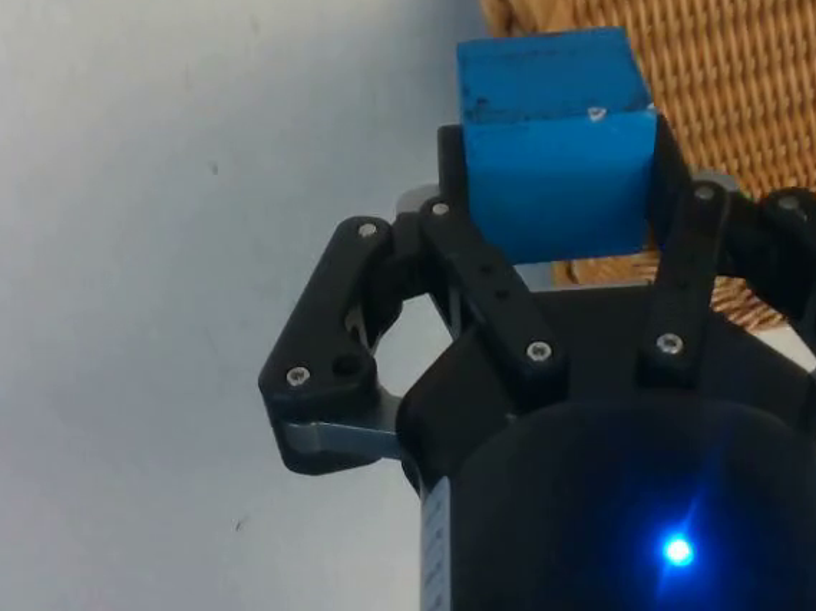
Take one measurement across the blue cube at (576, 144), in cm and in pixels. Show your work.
Physical size ~ 4.2 cm
Edge pixels: (466, 156), (656, 137)
Size in pixels = sqrt((656 - 466)**2 + (156 - 137)**2) = 191 px
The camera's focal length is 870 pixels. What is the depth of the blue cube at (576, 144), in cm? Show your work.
Depth = focal length * physical size / size in pixels = 870 * 4.2 / 191 = 19.1 cm
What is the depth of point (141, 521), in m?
0.527
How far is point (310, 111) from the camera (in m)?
0.376
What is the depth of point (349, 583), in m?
0.589
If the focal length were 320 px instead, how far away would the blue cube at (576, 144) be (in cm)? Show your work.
Depth = focal length * physical size / size in pixels = 320 * 4.2 / 191 = 7.0 cm
